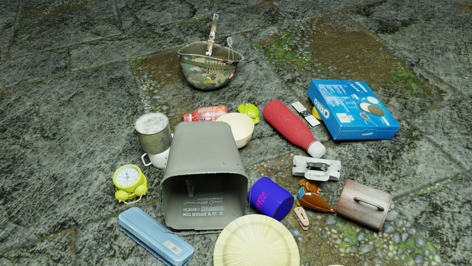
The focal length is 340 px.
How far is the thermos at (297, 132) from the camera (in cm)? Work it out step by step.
Opposite edges: (266, 104), (322, 155)
Physical size across the line of sight ~ 22.4 cm
Apparent size = sqrt((322 - 266)**2 + (155 - 104)**2) = 76 px
Depth = focal length * physical size / apparent size = 340 * 22.4 / 76 = 100.2 cm
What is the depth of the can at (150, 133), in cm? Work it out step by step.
Opposite edges: (153, 112), (153, 154)
Physical size across the line of sight ~ 11.3 cm
Apparent size = 154 - 112 = 42 px
Depth = focal length * physical size / apparent size = 340 * 11.3 / 42 = 91.5 cm
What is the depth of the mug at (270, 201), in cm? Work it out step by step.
Opposite edges: (251, 186), (288, 212)
Physical size across the line of sight ~ 11.1 cm
Apparent size = sqrt((288 - 251)**2 + (212 - 186)**2) = 45 px
Depth = focal length * physical size / apparent size = 340 * 11.1 / 45 = 83.9 cm
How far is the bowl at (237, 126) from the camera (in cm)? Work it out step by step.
Opposite edges: (221, 115), (245, 145)
Physical size across the line of sight ~ 11.2 cm
Apparent size = sqrt((245 - 221)**2 + (145 - 115)**2) = 38 px
Depth = focal length * physical size / apparent size = 340 * 11.2 / 38 = 100.2 cm
